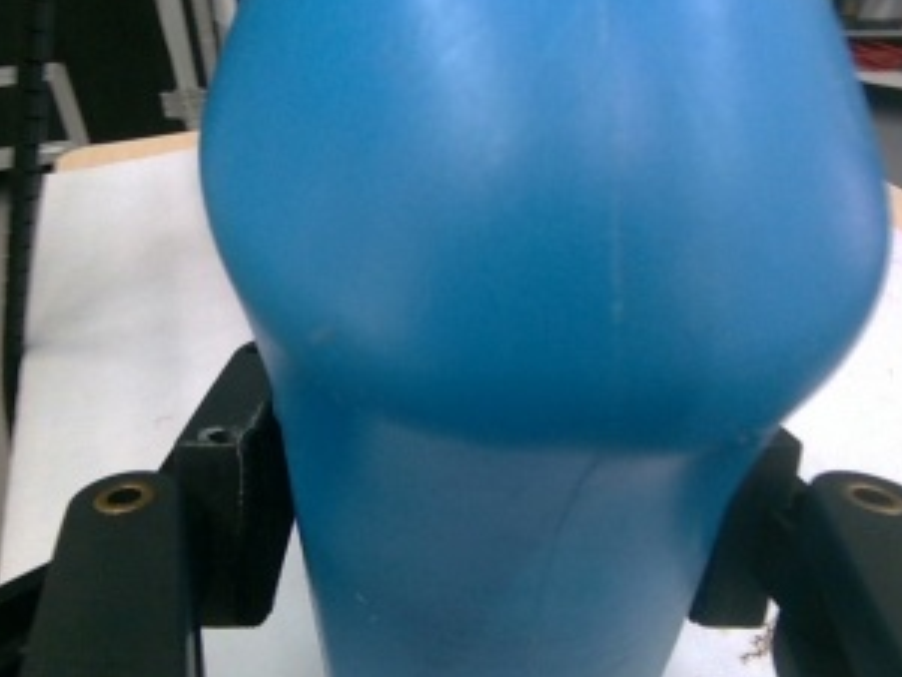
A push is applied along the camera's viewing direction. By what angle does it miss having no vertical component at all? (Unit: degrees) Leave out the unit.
40
